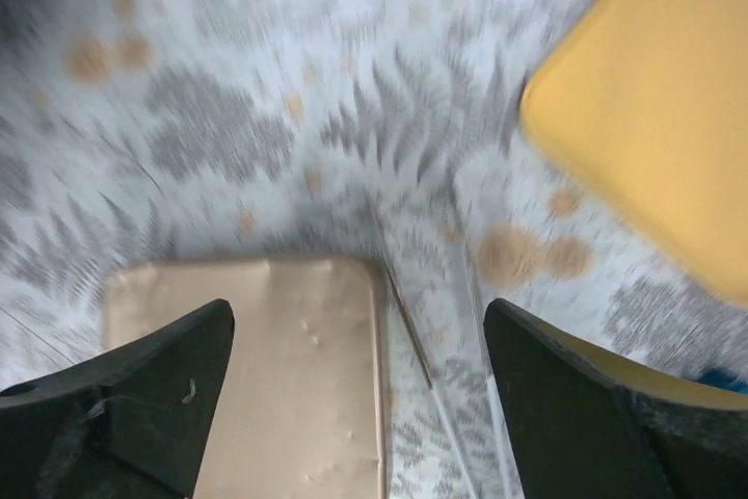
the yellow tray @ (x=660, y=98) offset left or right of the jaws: 20.6 cm to the right
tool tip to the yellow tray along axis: 19.7 cm
